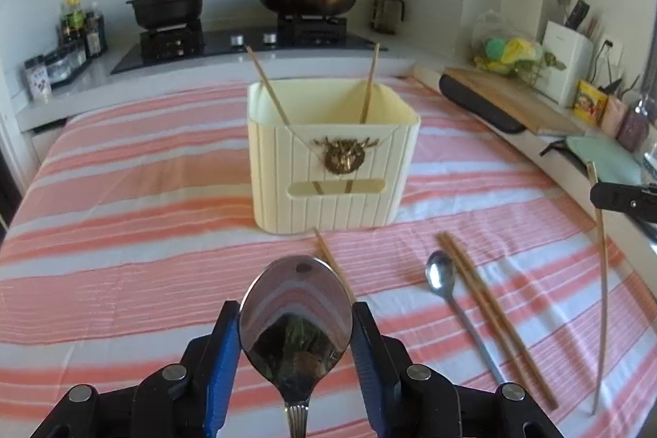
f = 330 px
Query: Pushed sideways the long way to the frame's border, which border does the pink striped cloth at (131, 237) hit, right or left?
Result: right
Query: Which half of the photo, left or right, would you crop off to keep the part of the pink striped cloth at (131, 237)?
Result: right
